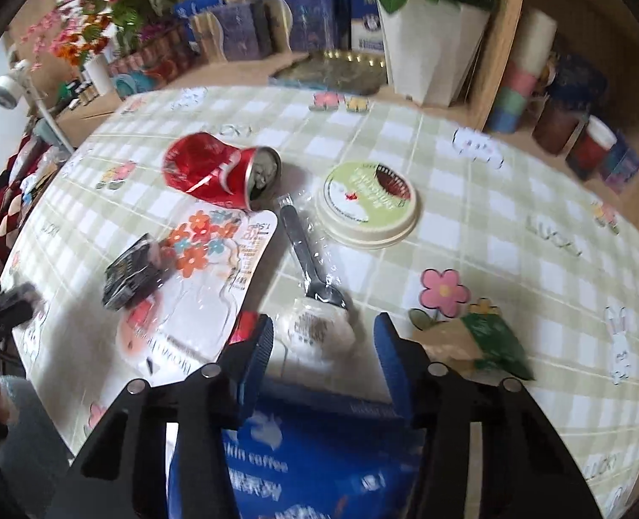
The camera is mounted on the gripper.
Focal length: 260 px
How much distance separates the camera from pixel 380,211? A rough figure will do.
About 20 centimetres from the camera.
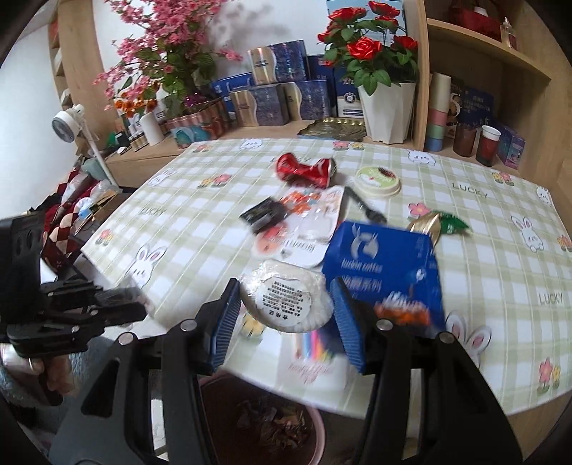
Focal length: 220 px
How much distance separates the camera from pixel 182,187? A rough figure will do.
About 49 centimetres from the camera.
